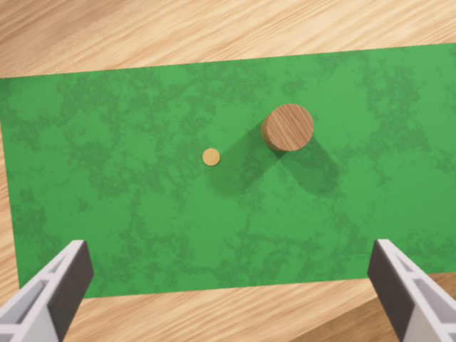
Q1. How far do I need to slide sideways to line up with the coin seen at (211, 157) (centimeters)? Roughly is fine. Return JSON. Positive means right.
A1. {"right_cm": -2}

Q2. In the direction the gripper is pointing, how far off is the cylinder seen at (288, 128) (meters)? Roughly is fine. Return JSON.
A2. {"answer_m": 0.23}

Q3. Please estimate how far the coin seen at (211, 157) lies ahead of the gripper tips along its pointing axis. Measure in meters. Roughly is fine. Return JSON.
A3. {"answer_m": 0.27}

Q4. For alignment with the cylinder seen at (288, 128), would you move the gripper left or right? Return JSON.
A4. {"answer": "right"}

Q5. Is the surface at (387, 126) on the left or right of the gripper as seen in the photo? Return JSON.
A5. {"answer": "right"}

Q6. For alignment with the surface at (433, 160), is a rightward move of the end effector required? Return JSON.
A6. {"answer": true}

